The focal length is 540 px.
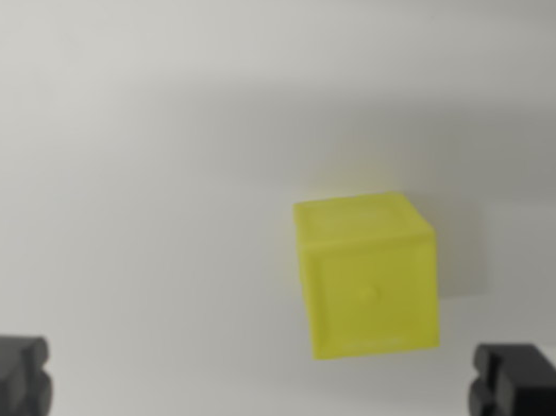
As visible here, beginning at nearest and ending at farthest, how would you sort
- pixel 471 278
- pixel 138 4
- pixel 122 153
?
pixel 138 4
pixel 122 153
pixel 471 278

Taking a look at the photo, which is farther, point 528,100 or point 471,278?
point 471,278

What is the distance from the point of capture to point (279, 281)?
0.911ft

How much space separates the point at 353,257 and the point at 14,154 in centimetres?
16.7

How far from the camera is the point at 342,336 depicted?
230 millimetres

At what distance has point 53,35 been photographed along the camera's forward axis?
24.0 centimetres

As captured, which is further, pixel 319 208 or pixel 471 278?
pixel 471 278

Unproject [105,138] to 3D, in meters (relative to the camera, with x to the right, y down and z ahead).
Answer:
(-0.082, -0.033, 0.254)

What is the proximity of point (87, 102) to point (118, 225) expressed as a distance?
0.201 ft

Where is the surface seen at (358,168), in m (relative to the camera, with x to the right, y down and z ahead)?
(0.039, -0.019, 0.260)

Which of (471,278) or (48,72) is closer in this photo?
(48,72)

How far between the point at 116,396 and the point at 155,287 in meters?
0.072

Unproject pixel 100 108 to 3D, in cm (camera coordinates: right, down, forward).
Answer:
(-8.3, -4.6, 25.0)

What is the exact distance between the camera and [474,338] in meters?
0.289

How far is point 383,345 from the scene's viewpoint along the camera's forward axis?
0.760ft

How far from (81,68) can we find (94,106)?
0.018 metres

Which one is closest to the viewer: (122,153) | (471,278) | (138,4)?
(138,4)

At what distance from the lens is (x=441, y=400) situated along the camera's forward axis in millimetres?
301

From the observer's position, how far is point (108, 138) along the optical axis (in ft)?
0.834

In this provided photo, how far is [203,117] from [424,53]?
10.4 centimetres

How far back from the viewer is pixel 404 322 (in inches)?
9.00

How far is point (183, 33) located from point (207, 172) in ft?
0.211

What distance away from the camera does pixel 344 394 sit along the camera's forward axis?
299mm
